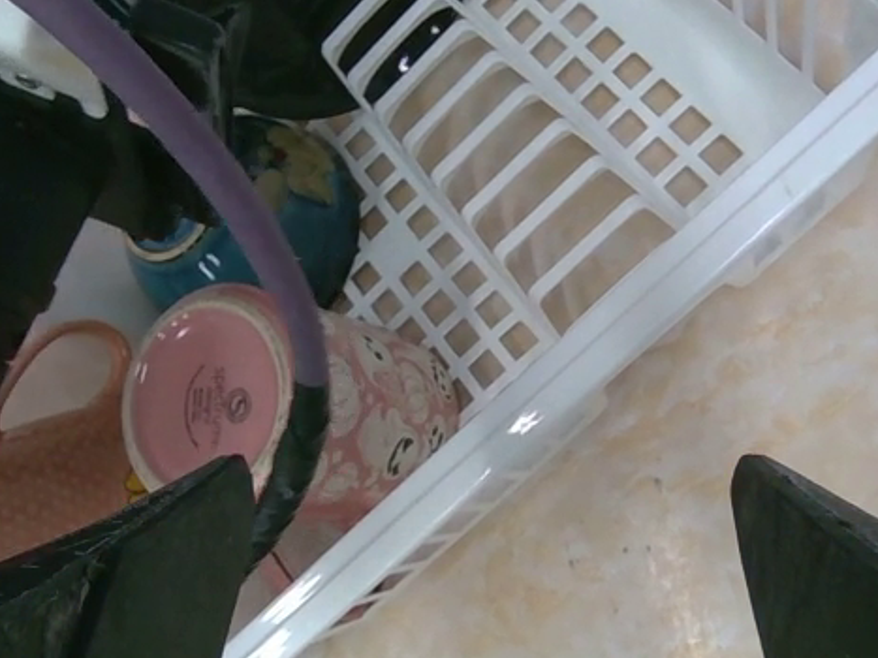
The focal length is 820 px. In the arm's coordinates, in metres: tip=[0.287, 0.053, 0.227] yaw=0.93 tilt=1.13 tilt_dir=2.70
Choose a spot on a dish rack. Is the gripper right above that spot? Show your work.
Dish rack: pixel (627, 126)
Going straight down, the gripper lands at: (695, 514)
Error right in the image ~ -0.020 m
Error up in the image ~ 0.174 m
Image right, in the arm's axes = (cos(yaw), sin(yaw)) = (cos(0.93), sin(0.93)) = (0.598, 0.802)
Image up, in the arm's axes = (-sin(yaw), cos(yaw)) = (-0.802, 0.598)
Move = error right * image right + error up * image up = -0.020 * (0.598, 0.802) + 0.174 * (-0.802, 0.598) = (-0.152, 0.088) m
New position = tip + move = (0.287, 0.053) + (-0.152, 0.088) = (0.135, 0.141) m
Length of the move = sqrt((-0.152)**2 + 0.088**2) = 0.176 m
Lined up (within 0.02 m)? 0.176 >= 0.02, so no
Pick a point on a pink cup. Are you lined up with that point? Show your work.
Pink cup: pixel (211, 373)
Going straight down, the gripper lands at: (695, 514)
Error right in the image ~ -0.145 m
Error up in the image ~ 0.046 m
Image right, in the arm's axes = (cos(yaw), sin(yaw)) = (cos(0.93), sin(0.93)) = (0.598, 0.802)
Image up, in the arm's axes = (-sin(yaw), cos(yaw)) = (-0.802, 0.598)
Move = error right * image right + error up * image up = -0.145 * (0.598, 0.802) + 0.046 * (-0.802, 0.598) = (-0.124, -0.089) m
New position = tip + move = (0.287, 0.053) + (-0.124, -0.089) = (0.163, -0.036) m
Length of the move = sqrt((-0.124)**2 + (-0.089)**2) = 0.153 m
Lined up (within 0.02 m)? 0.153 >= 0.02, so no
